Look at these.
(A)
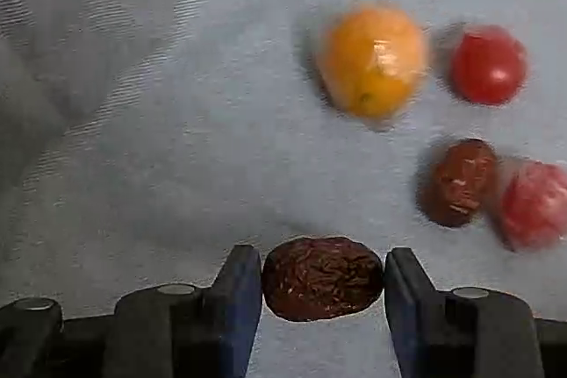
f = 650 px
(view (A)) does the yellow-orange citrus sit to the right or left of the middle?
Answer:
right
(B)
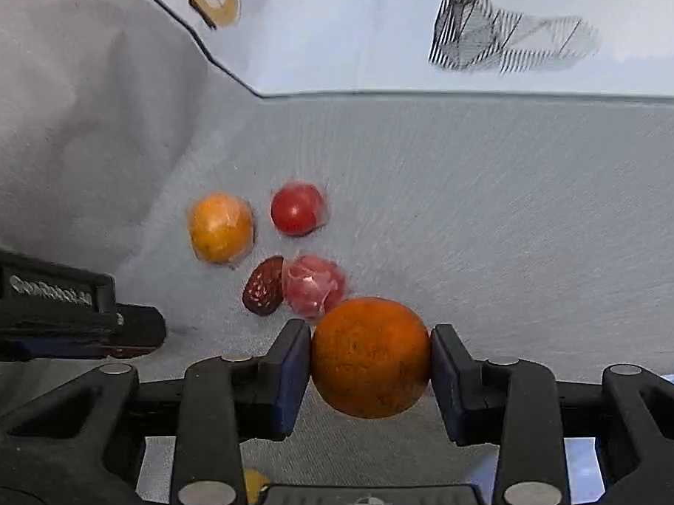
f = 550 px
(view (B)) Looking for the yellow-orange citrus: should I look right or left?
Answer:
left
